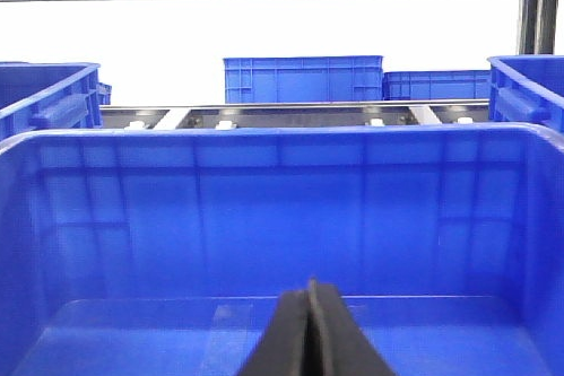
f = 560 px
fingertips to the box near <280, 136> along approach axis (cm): 33.7
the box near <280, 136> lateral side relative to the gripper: left
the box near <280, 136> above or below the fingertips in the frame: above
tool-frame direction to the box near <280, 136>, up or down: down
